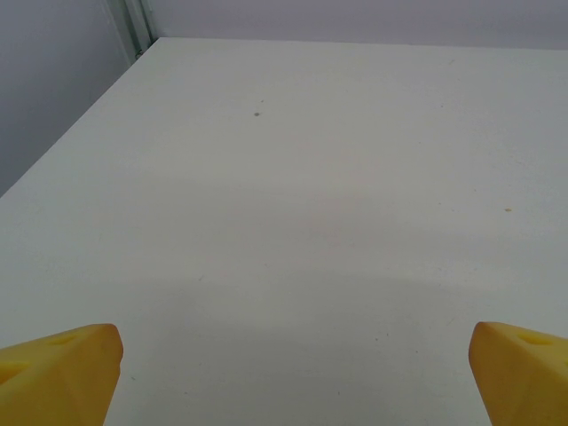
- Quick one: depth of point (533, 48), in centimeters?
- Close to 36.0 cm.
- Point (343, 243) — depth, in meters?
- About 0.196 m from the camera.
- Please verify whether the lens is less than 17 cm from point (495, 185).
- No
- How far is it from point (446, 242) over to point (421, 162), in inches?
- I'd say 2.7 in.
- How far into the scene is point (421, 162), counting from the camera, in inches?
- Around 9.5 in.
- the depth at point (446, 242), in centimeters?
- 19.8 cm.
